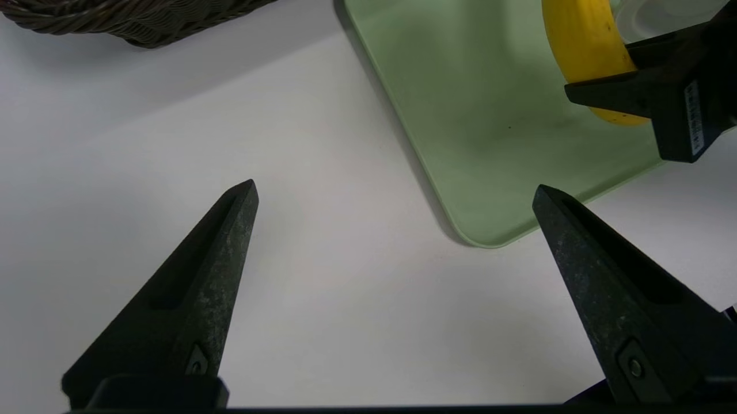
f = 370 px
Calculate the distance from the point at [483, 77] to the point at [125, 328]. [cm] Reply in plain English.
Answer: Between the point at [483, 77] and the point at [125, 328], the distance is 32.7cm.
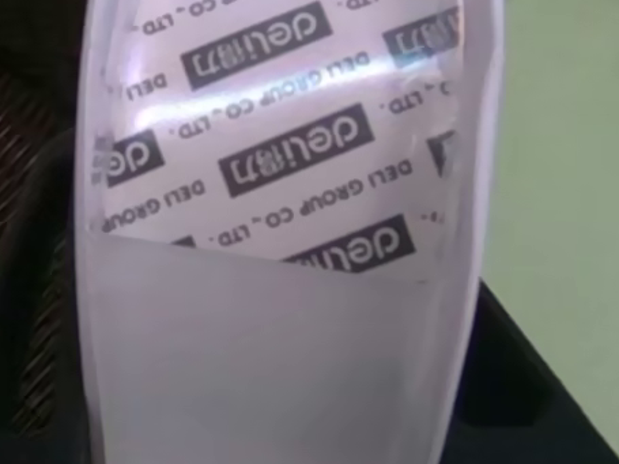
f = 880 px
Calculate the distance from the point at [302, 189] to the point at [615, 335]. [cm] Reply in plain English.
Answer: Between the point at [302, 189] and the point at [615, 335], the distance is 28.0cm.
